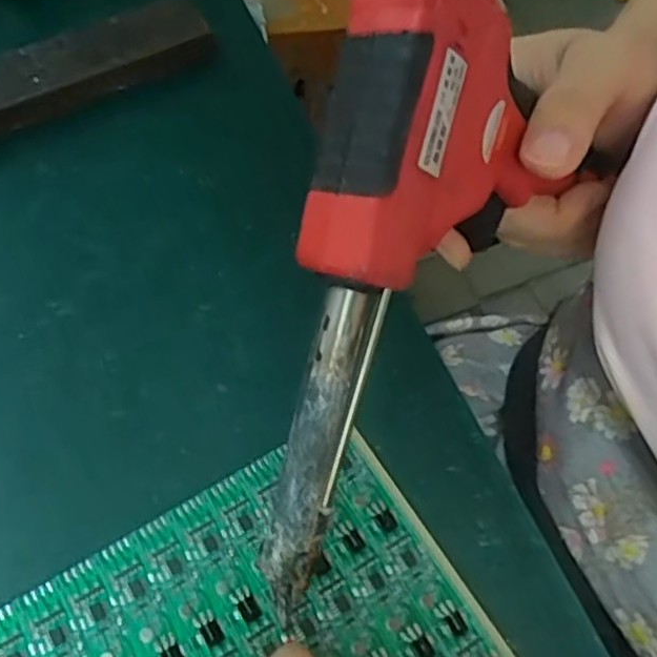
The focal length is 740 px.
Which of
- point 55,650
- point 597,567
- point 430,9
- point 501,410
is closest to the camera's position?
point 430,9

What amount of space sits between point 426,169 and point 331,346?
0.054m

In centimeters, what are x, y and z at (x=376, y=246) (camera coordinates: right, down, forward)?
(1.2, -2.1, 19.4)

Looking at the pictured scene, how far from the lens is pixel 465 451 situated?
270 millimetres

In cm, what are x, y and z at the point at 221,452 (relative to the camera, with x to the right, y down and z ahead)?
(-3.8, 4.4, 25.7)

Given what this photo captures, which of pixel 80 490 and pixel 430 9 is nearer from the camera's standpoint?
pixel 430 9

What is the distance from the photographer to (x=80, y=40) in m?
0.318

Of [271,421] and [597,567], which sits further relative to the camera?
[597,567]

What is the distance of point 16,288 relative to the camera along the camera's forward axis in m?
0.276

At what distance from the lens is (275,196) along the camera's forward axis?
12.06 inches

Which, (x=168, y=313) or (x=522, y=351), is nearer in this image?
(x=168, y=313)

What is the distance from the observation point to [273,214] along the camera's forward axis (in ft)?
0.995

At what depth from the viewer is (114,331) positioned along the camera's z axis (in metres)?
0.275

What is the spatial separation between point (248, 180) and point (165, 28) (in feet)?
0.270

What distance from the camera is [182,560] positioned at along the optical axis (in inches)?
9.37

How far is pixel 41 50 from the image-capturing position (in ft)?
1.020

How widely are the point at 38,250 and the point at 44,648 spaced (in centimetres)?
14.8

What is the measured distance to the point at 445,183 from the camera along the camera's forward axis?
0.691 ft

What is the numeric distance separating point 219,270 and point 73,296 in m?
0.058

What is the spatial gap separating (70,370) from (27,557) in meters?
0.068

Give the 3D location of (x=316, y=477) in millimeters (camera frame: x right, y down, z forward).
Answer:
(-4, 42, 207)

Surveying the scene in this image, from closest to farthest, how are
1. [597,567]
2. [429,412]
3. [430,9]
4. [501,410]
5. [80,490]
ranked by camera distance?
[430,9]
[80,490]
[429,412]
[597,567]
[501,410]

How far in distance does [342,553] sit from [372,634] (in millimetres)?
26
